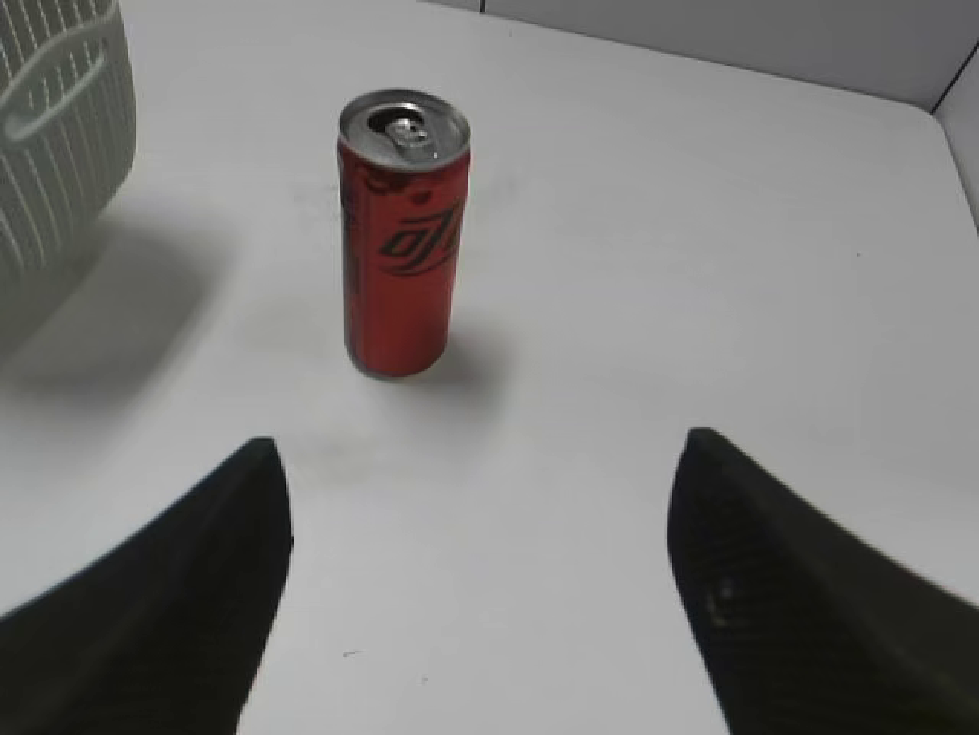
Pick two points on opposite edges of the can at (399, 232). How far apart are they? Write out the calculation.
True span ≈ 5.0 cm
Opposite edges: (343, 232), (459, 232)
Span in the image = 459 − 343 = 116 px
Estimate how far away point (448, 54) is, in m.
0.591
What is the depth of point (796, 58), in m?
0.623
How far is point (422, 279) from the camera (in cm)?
33.5
